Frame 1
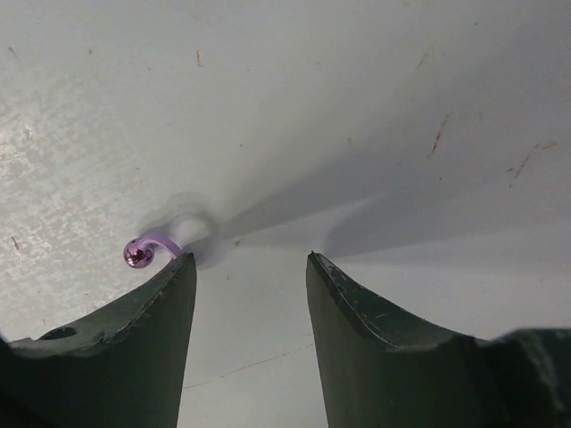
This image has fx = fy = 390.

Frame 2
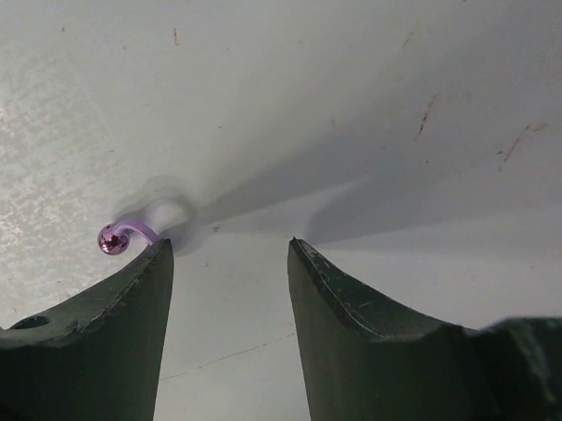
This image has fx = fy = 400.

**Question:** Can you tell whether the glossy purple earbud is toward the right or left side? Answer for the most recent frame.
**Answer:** Left.

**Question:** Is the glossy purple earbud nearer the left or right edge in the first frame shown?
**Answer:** Left.

